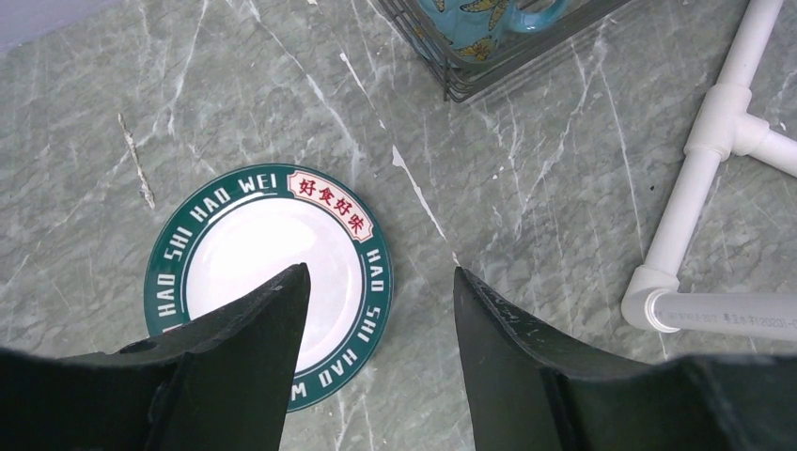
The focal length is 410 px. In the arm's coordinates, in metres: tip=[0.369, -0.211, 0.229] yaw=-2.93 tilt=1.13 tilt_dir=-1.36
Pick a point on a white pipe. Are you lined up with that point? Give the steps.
White pipe: at (754, 315)
Where the gripper would land if lowered straight down: (389, 304)
Error right in the image: about 0.199 m
Error up in the image: about -0.011 m
Image right, in the arm's axes = (cos(yaw), sin(yaw)) = (cos(-2.93), sin(-2.93)) = (-0.978, -0.210)
Image up, in the arm's axes = (-sin(yaw), cos(yaw)) = (0.210, -0.978)
Move = error right * image right + error up * image up = 0.199 * (-0.978, -0.210) + (-0.011) * (0.210, -0.978) = (-0.197, -0.031) m
Goal = tip + move = (0.369, -0.211) + (-0.197, -0.031) = (0.172, -0.242) m
Distance to move = sqrt((-0.197)^2 + (-0.031)^2) = 0.199 m
Lined up (within 0.02 m)? 0.199 >= 0.02, so no
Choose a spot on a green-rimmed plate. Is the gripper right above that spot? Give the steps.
Green-rimmed plate: at (274, 216)
Where the gripper would land if lowered straight down: (389, 304)
Error right in the image: about -0.100 m
Error up in the image: about 0.075 m
Image right, in the arm's axes = (cos(yaw), sin(yaw)) = (cos(-2.93), sin(-2.93)) = (-0.978, -0.210)
Image up, in the arm's axes = (-sin(yaw), cos(yaw)) = (0.210, -0.978)
Move = error right * image right + error up * image up = -0.100 * (-0.978, -0.210) + 0.075 * (0.210, -0.978) = (0.114, -0.052) m
Goal = tip + move = (0.369, -0.211) + (0.114, -0.052) = (0.483, -0.263) m
Distance to move = sqrt(0.114^2 + (-0.052)^2) = 0.125 m
Lined up (within 0.02 m)? 0.125 >= 0.02, so no
